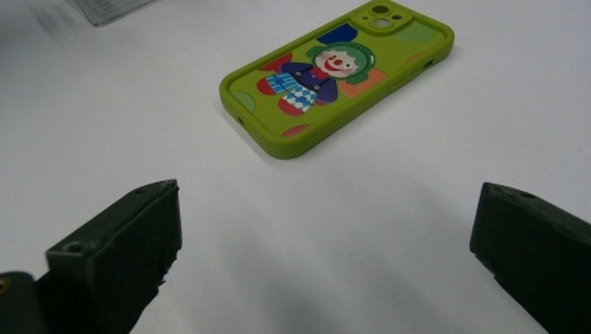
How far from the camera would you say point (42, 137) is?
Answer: about 19.9 cm
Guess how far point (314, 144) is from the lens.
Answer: about 16.7 cm
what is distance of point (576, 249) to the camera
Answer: about 6.2 cm
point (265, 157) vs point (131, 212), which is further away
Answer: point (265, 157)
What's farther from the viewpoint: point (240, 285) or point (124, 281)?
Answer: point (240, 285)
